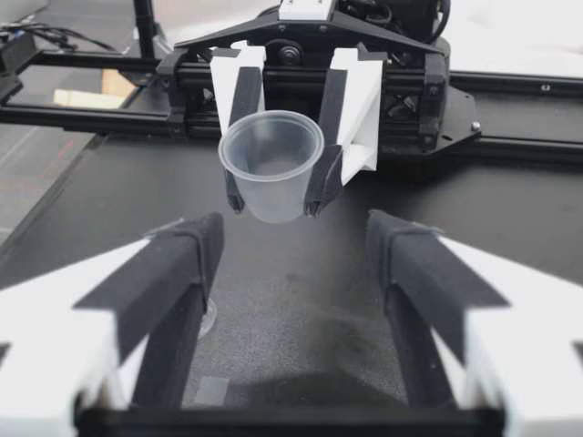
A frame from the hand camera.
The depth of pixel (25, 72) is 84 cm.
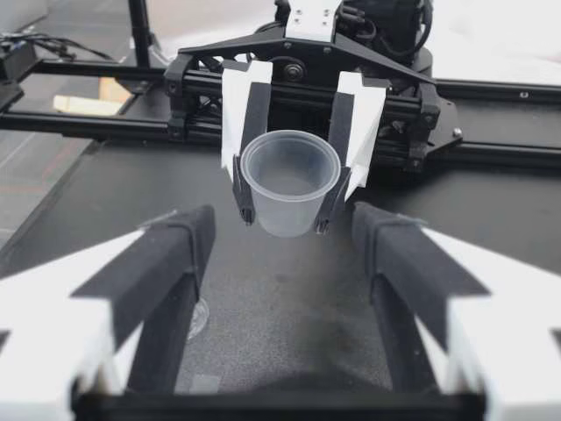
The depth of pixel (111, 62) is 85 cm.
